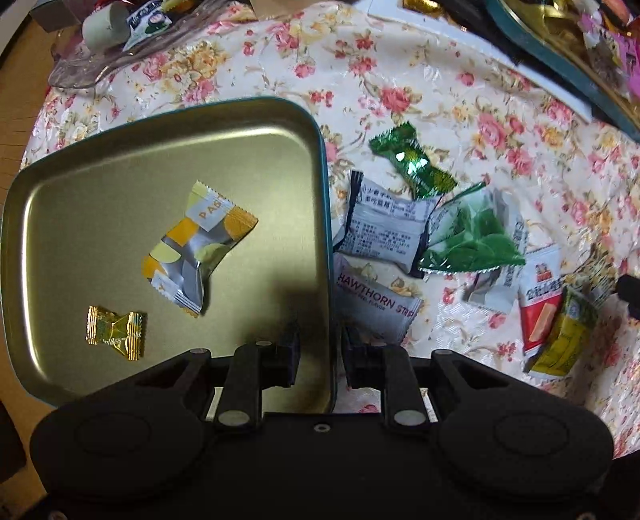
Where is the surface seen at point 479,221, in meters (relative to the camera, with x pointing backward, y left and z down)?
(-0.157, -0.091, -0.023)

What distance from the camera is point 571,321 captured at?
0.156 m

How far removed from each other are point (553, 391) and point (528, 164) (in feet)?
0.615

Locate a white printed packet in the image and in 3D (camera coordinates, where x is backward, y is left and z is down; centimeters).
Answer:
(384, 228), at (-15.8, -3.3, -1.7)

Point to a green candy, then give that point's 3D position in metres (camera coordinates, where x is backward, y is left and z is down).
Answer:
(412, 160), at (-0.170, -0.055, -0.061)

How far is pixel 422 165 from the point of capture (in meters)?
0.169

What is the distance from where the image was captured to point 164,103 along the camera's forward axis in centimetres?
18.0

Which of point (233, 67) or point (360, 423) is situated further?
point (233, 67)

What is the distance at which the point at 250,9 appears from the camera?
0.556ft

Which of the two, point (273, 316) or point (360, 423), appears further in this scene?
point (273, 316)

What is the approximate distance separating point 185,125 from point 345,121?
10.7 centimetres

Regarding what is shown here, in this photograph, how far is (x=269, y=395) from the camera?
17.2 cm

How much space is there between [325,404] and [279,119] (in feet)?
0.589

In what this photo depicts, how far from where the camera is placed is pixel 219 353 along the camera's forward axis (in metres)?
0.177

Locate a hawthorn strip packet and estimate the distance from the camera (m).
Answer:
(376, 304), 0.169 m

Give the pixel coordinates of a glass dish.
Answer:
(80, 68)

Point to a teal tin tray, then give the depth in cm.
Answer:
[168,132], 17.2 cm

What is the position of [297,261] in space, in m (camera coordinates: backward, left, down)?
(-0.179, 0.016, 0.000)

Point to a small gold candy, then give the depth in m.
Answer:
(116,332), 0.171 m

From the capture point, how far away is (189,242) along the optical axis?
6.47 inches

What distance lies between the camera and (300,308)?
178 mm

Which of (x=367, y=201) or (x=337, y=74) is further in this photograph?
(x=337, y=74)
